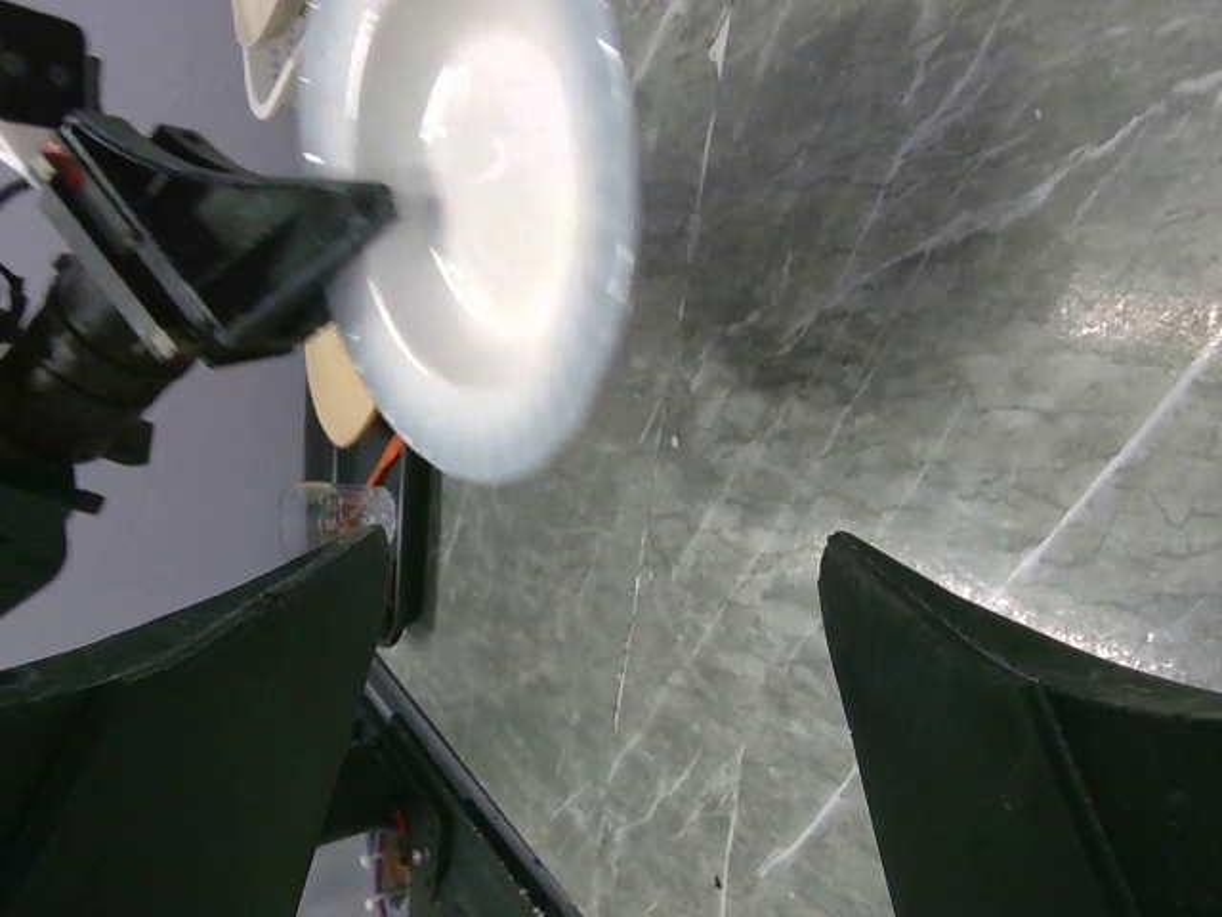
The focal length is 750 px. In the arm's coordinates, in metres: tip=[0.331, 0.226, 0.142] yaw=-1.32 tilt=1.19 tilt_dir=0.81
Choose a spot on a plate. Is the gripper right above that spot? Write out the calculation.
Plate: pixel (482, 316)
Going straight down, the gripper lands at: (952, 522)
Gap right in the picture ≈ -0.118 m
Gap up in the picture ≈ 0.071 m
Picture right, in the arm's axes = (cos(yaw), sin(yaw)) = (cos(-1.32), sin(-1.32)) = (0.248, -0.969)
Picture up, in the arm's axes = (-sin(yaw), cos(yaw)) = (0.969, 0.248)
Move = gap right × picture right + gap up × picture up = -0.118 × (0.248, -0.969) + 0.071 × (0.969, 0.248) = (0.040, 0.132) m
Goal = tip + move = (0.331, 0.226) + (0.040, 0.132) = (0.371, 0.358) m
Length of the move = √(0.040² + 0.132²) = 0.138 m
Lined up (within 0.02 m)? 0.138 ≥ 0.02, so no
